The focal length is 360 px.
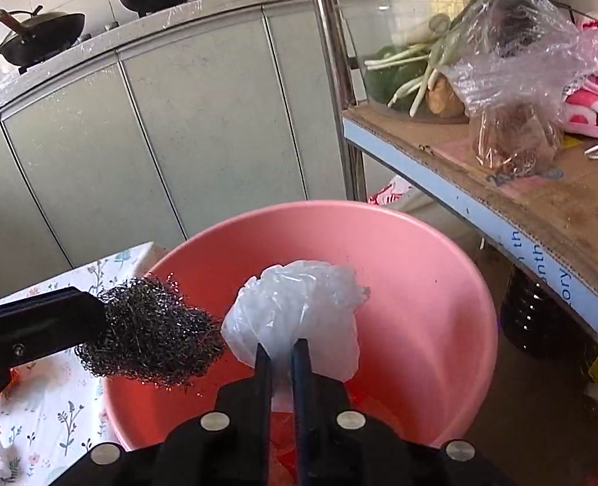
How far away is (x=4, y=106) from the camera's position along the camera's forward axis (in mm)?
679

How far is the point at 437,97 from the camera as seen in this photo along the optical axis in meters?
0.369

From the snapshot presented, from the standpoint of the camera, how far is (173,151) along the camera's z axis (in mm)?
924

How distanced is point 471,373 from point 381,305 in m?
0.133

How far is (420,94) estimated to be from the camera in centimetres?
37.4

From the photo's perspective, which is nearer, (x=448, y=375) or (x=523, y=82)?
(x=448, y=375)

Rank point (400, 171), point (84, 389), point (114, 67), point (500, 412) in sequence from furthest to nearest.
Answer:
point (114, 67) → point (500, 412) → point (400, 171) → point (84, 389)

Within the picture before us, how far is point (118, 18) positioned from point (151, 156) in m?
0.766

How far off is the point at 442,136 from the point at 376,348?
23.5cm

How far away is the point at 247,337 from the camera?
0.124m

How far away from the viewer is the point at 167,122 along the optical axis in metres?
0.879

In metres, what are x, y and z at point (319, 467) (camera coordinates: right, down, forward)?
(0.005, 0.050, 0.068)

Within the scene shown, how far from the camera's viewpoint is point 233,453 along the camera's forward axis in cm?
7.1

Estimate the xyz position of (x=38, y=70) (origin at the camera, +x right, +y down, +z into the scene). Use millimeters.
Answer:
(-674, -468, 669)

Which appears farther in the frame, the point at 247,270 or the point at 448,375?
the point at 247,270

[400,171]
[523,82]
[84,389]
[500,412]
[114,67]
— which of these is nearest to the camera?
[84,389]

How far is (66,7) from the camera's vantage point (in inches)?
38.53

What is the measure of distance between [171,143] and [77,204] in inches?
13.43

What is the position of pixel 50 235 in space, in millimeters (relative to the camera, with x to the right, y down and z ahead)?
(-768, -33, 911)

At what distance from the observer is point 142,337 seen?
0.136 m

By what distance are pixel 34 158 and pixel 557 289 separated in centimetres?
113.3

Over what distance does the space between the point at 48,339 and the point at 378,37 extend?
44.7 cm

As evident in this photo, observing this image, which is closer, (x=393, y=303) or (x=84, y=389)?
(x=84, y=389)
